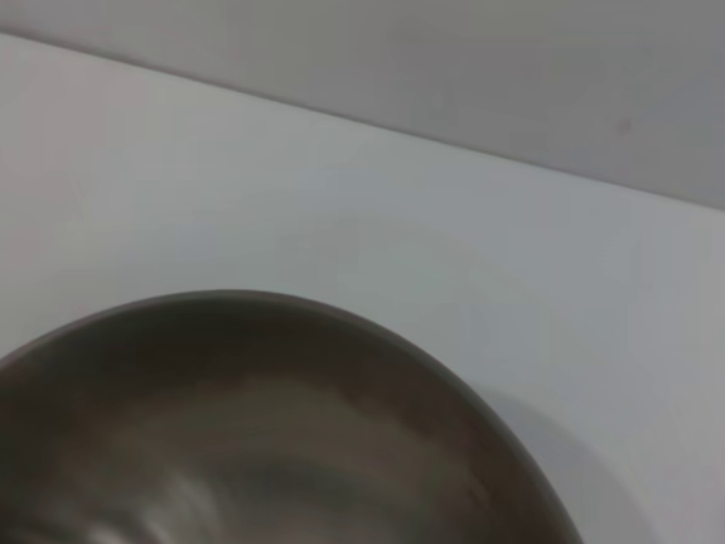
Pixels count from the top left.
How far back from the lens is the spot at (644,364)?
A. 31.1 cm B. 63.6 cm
A
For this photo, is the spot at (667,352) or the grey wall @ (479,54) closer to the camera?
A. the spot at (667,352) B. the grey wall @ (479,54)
A
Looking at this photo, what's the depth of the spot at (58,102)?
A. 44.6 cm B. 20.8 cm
A
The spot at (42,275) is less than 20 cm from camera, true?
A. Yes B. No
B
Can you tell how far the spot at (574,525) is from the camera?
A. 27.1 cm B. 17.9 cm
A
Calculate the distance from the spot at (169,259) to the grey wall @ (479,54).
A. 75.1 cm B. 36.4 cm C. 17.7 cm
C
